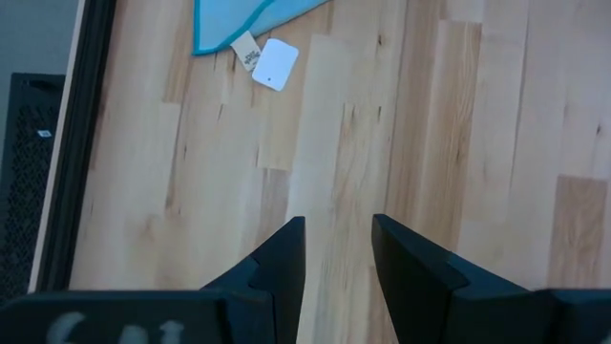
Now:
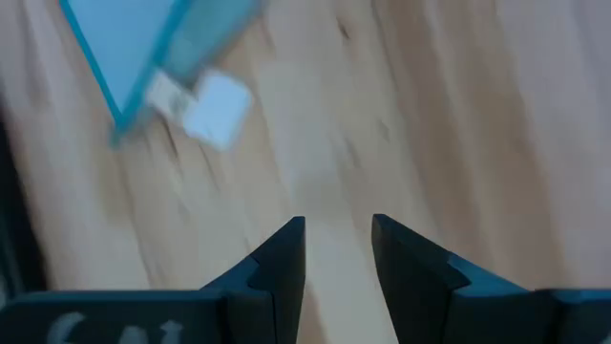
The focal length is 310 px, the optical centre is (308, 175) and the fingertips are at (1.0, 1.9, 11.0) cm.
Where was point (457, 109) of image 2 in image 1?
[430, 119]
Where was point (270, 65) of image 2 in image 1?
[324, 43]
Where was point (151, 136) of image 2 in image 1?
[221, 56]
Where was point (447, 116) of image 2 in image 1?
[422, 121]
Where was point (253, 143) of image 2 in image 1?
[290, 90]
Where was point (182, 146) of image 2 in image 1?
[240, 73]
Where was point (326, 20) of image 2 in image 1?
[370, 24]
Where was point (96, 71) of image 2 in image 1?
[197, 14]
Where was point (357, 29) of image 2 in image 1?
[388, 42]
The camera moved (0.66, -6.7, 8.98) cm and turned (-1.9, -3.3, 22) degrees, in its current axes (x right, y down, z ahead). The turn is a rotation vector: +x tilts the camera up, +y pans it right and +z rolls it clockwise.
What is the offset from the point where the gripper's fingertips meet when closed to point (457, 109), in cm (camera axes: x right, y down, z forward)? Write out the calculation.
In image 1: (430, 119)
Lens distortion: small
With the camera's turn undone = (430, 119) rotated by (1.9, 3.3, -22) degrees = (419, 61)
Parallax in y = 61 − 109 = -48 px
Pixels from centre = 61 − 175 = -114 px
Depth = (focal length × move down − pixels from centre × move ahead) / parallax = (310 × (-6.7) − (-114) × 8.98) / (-48) = (-2077 − (-1023.72)) / (-48) = -1053.28 / (-48) = 21.9 cm
Right of the camera = (x − centre x) × depth / focal length = (457 − 308) × 21.9 / 310 = 10.5 cm
Down from the camera = (y − centre y) × depth / focal length = (109 − 175) × 21.9 / 310 = -4.7 cm
From the fingertips = (right, down, depth) − fingertips = (10.5, -4.7, 21.9) − (1.0, 1.9, 11.0) = (9.5, -6.6, 10.9) cm
Would closing now pinch that exact spot? no
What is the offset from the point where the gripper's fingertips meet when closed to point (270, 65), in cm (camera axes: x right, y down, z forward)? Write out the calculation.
In image 1: (324, 43)
Lens distortion: small
With the camera's turn undone = (324, 43) rotated by (1.9, 3.3, -22) degrees = (288, 31)
Parallax in y = 31 − 65 = -34 px
Pixels from centre = 31 − 175 = -144 px
Depth = (focal length × move down − pixels from centre × move ahead) / parallax = (310 × (-6.7) − (-144) × 8.98) / (-34) = (-2077 − (-1293.12)) / (-34) = -783.88 / (-34) = 23.1 cm
Right of the camera = (x − centre x) × depth / focal length = (270 − 308) × 23.1 / 310 = -2.8 cm
Down from the camera = (y − centre y) × depth / focal length = (65 − 175) × 23.1 / 310 = -8.2 cm
From the fingertips = (right, down, depth) − fingertips = (-2.8, -8.2, 23.1) − (1.0, 1.9, 11.0) = (-3.8, -10.1, 12.1) cm
Would closing now pinch that exact spot? no
